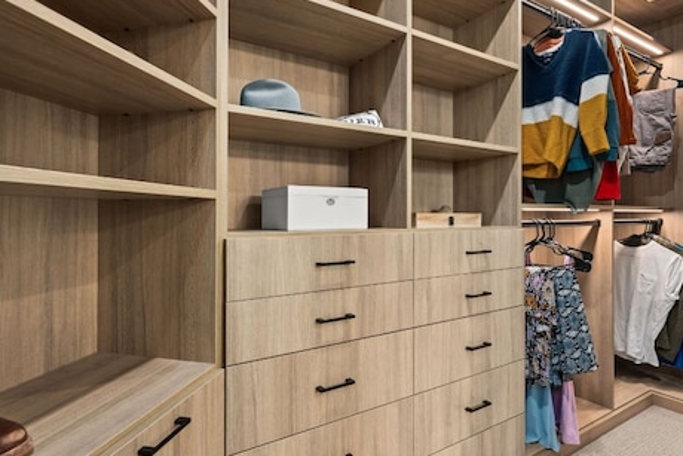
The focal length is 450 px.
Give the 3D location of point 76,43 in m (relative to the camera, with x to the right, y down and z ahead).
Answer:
(-0.43, -0.30, 0.71)

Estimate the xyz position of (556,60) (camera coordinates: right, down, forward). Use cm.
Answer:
(98, -77, 205)

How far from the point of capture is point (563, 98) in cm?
200

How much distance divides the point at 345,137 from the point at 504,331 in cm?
104

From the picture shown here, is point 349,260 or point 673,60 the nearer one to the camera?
point 349,260

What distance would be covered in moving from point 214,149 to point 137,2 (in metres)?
0.39

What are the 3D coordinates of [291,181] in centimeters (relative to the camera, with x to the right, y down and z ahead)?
(-19, -18, 171)

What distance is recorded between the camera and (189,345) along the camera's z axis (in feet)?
3.76

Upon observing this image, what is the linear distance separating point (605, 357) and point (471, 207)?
1189mm

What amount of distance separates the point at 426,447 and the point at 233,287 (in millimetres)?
953

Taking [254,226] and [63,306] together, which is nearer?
[63,306]

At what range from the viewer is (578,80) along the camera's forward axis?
6.50 feet

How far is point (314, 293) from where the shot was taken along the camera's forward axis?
4.23 ft

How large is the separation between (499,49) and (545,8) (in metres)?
0.42

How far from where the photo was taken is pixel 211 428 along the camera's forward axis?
41.8 inches

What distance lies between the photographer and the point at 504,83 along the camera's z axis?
2.00 meters

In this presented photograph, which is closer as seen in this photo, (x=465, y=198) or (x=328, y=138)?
(x=328, y=138)

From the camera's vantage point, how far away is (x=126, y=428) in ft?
2.52

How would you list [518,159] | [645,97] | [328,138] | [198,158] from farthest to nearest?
[645,97] → [518,159] → [328,138] → [198,158]

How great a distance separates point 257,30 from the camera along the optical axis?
1.52m

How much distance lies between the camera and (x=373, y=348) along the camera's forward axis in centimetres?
143

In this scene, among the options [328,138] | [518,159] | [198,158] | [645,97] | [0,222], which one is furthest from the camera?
[645,97]

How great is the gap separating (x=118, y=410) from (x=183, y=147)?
659 millimetres
